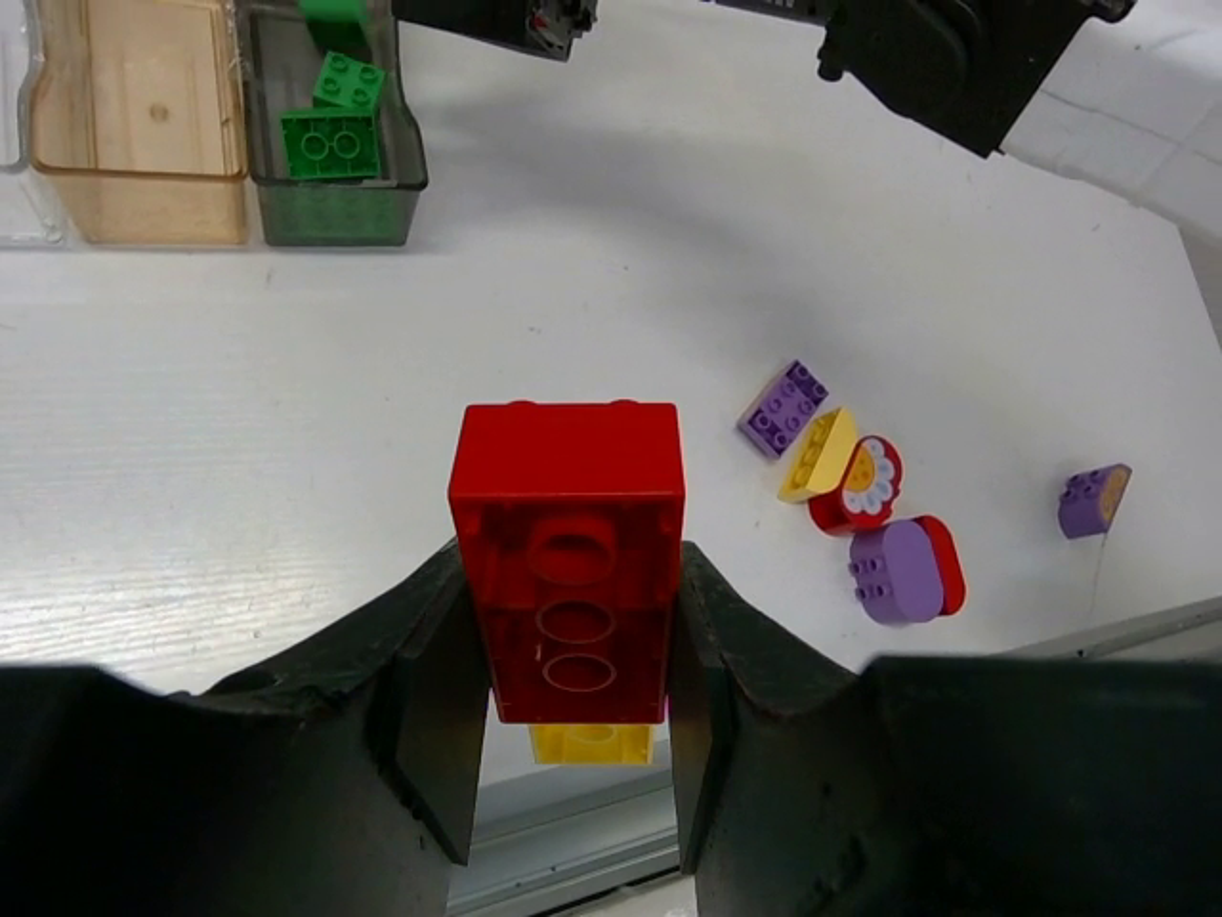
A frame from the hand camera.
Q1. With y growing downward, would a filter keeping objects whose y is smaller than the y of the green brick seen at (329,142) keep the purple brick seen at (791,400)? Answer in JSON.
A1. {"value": "no"}

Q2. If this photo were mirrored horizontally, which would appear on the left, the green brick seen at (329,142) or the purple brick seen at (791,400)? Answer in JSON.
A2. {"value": "the purple brick"}

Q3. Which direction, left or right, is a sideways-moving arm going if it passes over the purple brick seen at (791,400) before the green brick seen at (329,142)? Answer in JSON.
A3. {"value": "left"}

